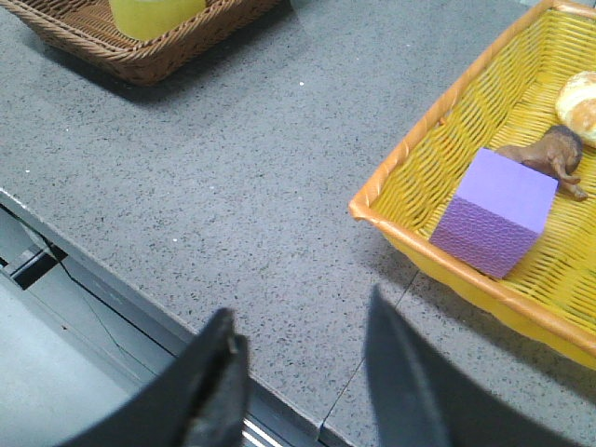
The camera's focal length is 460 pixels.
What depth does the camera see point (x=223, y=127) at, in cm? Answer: 46.7 cm
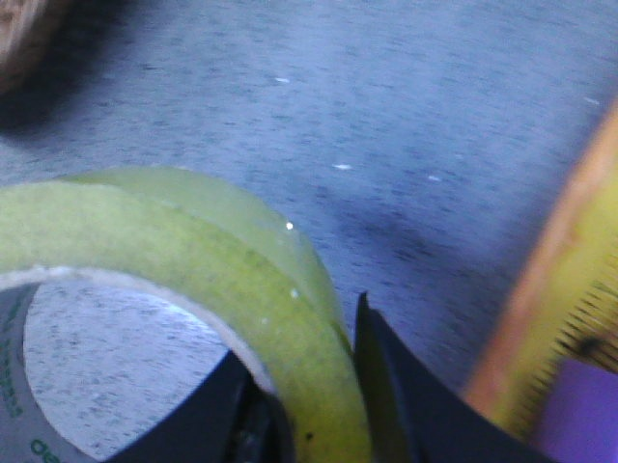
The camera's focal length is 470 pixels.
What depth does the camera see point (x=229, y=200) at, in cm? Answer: 10.5 cm
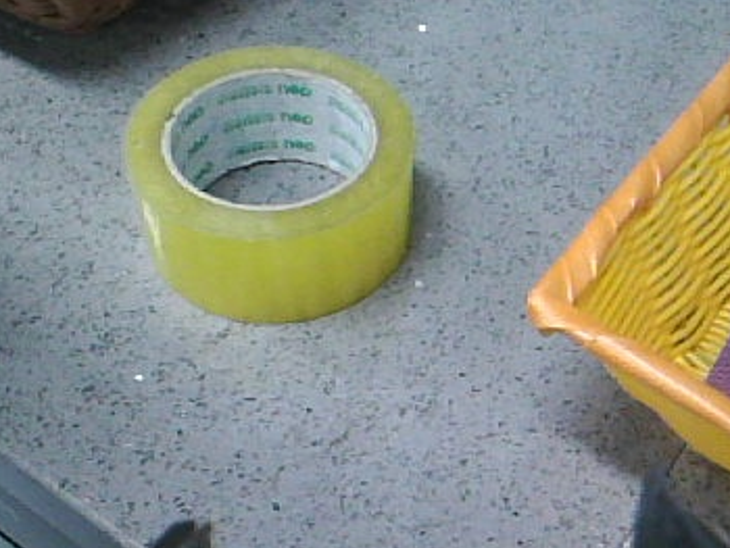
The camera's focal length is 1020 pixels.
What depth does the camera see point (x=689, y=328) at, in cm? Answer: 36.5 cm
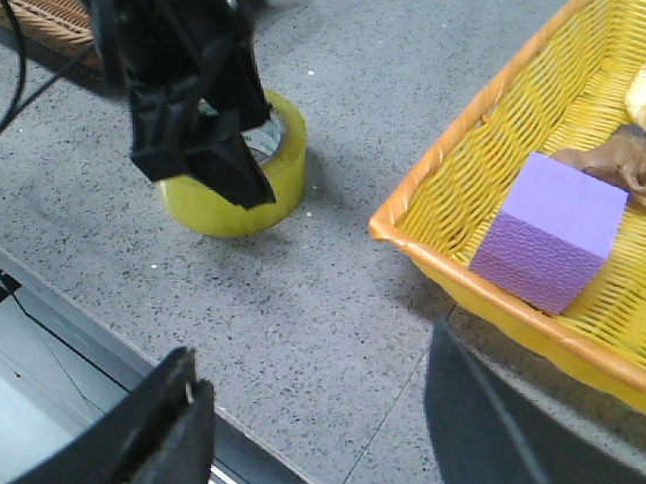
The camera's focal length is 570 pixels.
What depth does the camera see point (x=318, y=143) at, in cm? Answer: 45.8 cm
